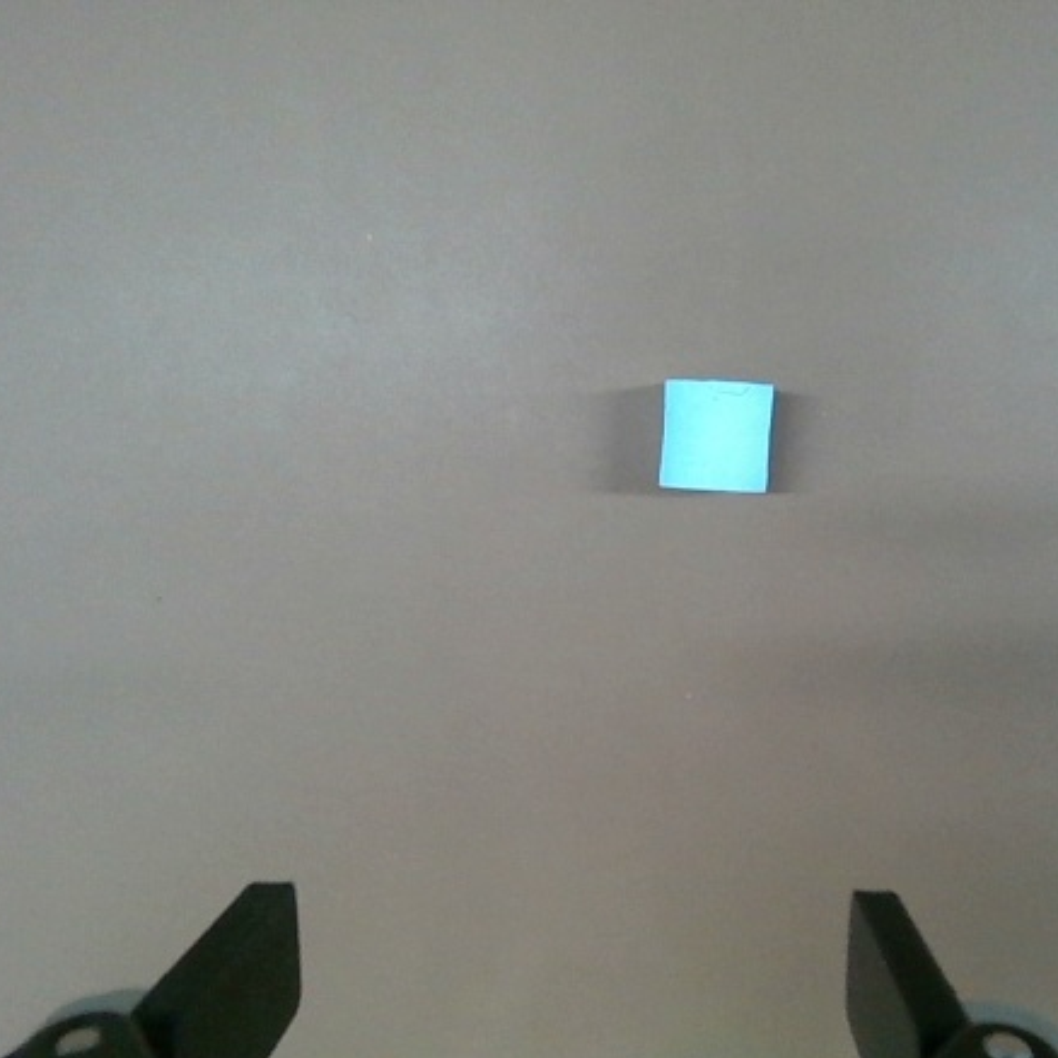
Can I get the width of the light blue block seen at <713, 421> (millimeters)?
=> 58
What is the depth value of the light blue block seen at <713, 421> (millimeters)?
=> 515
